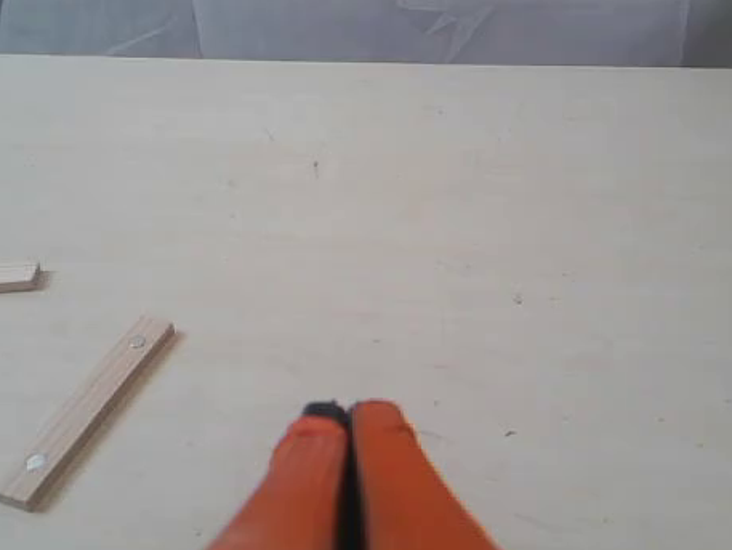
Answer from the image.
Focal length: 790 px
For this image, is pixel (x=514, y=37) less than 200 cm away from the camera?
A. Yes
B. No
A. Yes
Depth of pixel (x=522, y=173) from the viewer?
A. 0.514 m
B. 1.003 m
A. 0.514 m
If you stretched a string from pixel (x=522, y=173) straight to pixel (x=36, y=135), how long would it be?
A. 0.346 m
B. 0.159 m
A. 0.346 m
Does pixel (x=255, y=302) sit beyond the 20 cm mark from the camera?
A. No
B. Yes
B. Yes
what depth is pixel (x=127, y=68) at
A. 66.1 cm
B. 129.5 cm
A. 66.1 cm
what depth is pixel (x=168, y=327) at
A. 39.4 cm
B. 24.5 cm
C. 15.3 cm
A. 39.4 cm
